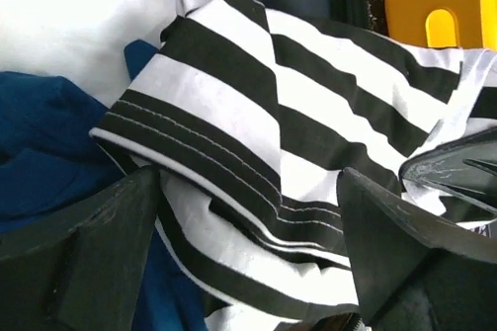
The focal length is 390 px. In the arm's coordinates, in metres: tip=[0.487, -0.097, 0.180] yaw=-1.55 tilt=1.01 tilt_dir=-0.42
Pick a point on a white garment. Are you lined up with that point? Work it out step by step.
White garment: pixel (20, 8)
Spot straight below the gripper: (246, 175)
Offset right in the picture ≈ -0.073 m
Offset up in the picture ≈ 0.067 m
Picture right, in the arm's axes = (cos(yaw), sin(yaw)) = (cos(-1.55), sin(-1.55)) = (0.021, -1.000)
Picture up, in the arm's axes = (-sin(yaw), cos(yaw)) = (1.000, 0.021)
Move = offset right × picture right + offset up × picture up = -0.073 × (0.021, -1.000) + 0.067 × (1.000, 0.021) = (0.065, 0.074) m
Target = tip + move = (0.487, -0.097) + (0.065, 0.074) = (0.552, -0.023) m
Distance to move = √(0.065² + 0.074²) = 0.098 m
Lined up (within 0.02 m)? 0.098 ≥ 0.02, so no
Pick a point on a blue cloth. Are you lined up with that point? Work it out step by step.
Blue cloth: pixel (44, 165)
Spot straight below the gripper: (246, 175)
Offset right in the picture ≈ -0.064 m
Offset up in the picture ≈ 0.002 m
Picture right, in the arm's axes = (cos(yaw), sin(yaw)) = (cos(-1.55), sin(-1.55)) = (0.021, -1.000)
Picture up, in the arm's axes = (-sin(yaw), cos(yaw)) = (1.000, 0.021)
Move = offset right × picture right + offset up × picture up = -0.064 × (0.021, -1.000) + 0.002 × (1.000, 0.021) = (0.001, 0.064) m
Target = tip + move = (0.487, -0.097) + (0.001, 0.064) = (0.488, -0.033) m
Distance to move = √(0.001² + 0.064²) = 0.064 m
Lined up (within 0.02 m)? 0.064 ≥ 0.02, so no
